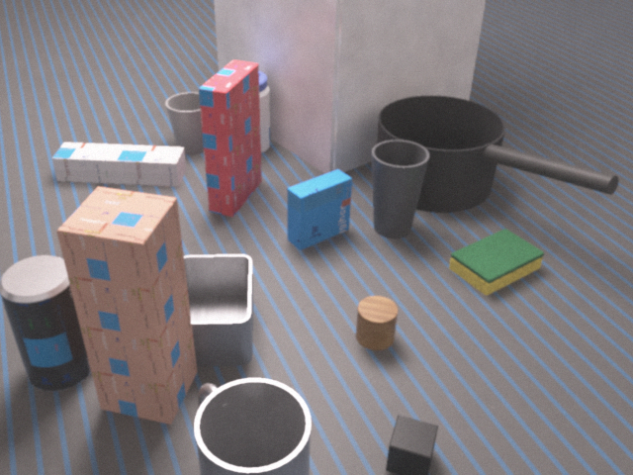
- For this photo, is the cylinder located at column 376, row 323 or the block located at column 411, row 446 closer to the camera?
= block
- Identify whichever of point column 292, row 424 and the bin located at column 221, row 302 lies farther from the camera.
= bin located at column 221, row 302
- Depth reading at the can located at column 45, row 323, in centimeters? Number only.
= 58.7
- From the block located at column 411, row 446, how far is the bin located at column 221, row 302, in centimeters? Number only.
= 28.3
